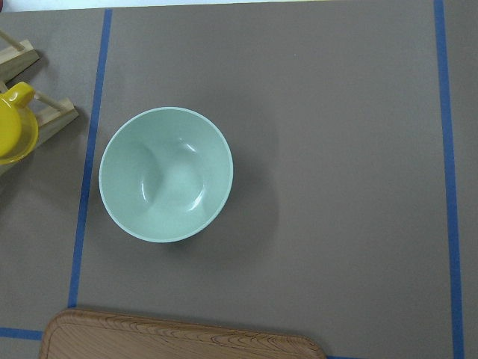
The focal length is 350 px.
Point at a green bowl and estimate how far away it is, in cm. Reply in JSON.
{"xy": [166, 164], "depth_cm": 38.9}
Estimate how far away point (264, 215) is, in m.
0.376
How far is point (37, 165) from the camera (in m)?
0.415
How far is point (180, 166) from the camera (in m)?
0.388
